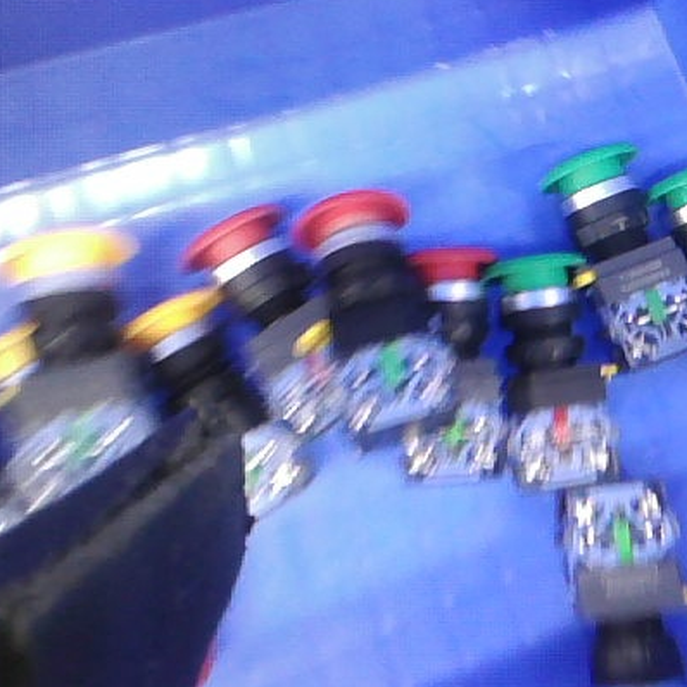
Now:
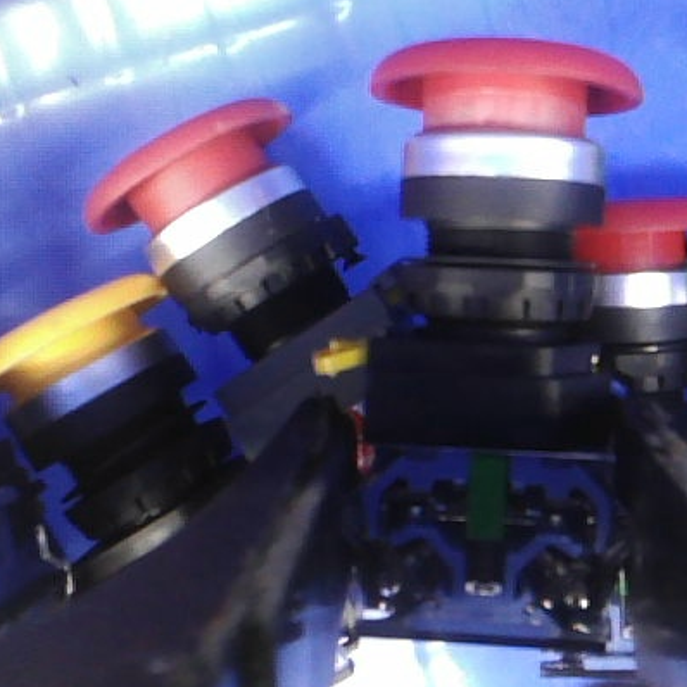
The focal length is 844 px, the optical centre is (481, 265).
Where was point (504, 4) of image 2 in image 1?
[392, 163]
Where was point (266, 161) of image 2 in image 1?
[272, 233]
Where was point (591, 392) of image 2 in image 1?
[420, 320]
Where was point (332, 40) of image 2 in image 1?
[302, 181]
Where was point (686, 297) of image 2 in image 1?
[474, 296]
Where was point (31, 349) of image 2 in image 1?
[158, 318]
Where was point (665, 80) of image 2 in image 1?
[474, 200]
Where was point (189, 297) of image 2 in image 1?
[231, 299]
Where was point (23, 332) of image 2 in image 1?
[154, 311]
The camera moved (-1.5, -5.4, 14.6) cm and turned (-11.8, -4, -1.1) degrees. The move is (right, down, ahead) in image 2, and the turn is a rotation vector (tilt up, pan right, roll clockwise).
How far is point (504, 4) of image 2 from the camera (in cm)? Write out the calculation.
Match in image 1: (392, 163)
Lens distortion: small
Corrected for the turn = (392, 163) rotated by (11.8, 4, 1.1) degrees = (452, -21)
Shift in x = 452 − 504 = -52 px
Pixels from centre = 452 − 481 = -29 px
Depth = (focal length × move right − pixels from centre × move ahead) ÷ shift = (844 × (-1.5) − (-29) × 14.6) ÷ (-52) = (-1266 − (-423.4)) ÷ (-52) = -842.6 ÷ (-52) = 16.2 cm
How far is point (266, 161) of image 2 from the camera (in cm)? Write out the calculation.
Match in image 1: (272, 233)
Lens distortion: small
Corrected for the turn = (272, 233) rotated by (11.8, 4, 1.1) degrees = (331, 53)
Shift in y = 53 − 161 = -108 px
Pixels from centre = 53 − 265 = -212 px
Depth = (focal length × move down − pixels from centre × move ahead) ÷ shift = (844 × (-5.4) − (-212) × 14.6) ÷ (-108) = (-4557.6 − (-3095.2)) ÷ (-108) = -1462.4 ÷ (-108) = 13.5 cm
